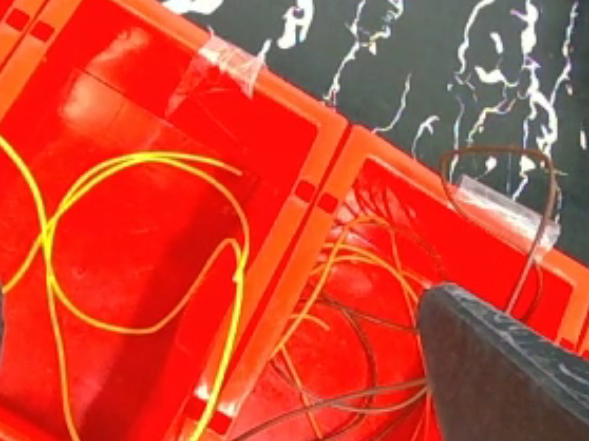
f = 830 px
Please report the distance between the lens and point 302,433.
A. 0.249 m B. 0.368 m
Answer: B.
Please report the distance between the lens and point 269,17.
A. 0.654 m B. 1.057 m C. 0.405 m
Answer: C.
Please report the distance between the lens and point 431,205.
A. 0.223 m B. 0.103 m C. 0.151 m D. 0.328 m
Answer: D.
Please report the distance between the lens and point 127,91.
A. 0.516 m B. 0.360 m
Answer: B.
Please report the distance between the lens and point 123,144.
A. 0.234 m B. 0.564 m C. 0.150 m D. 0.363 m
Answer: D.
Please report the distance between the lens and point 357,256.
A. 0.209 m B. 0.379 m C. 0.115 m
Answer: B.
